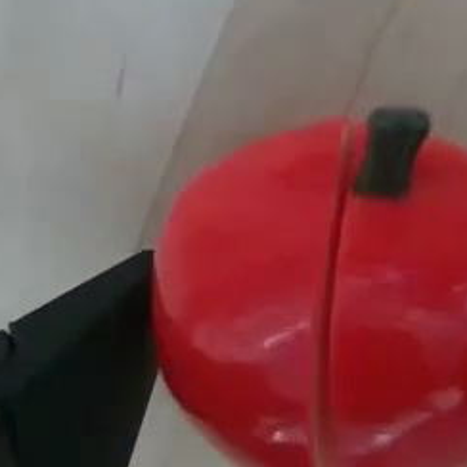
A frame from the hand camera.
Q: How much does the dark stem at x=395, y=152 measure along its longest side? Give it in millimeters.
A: Approximately 12 millimeters.
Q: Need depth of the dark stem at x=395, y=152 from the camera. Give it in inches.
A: Around 3.2 inches.
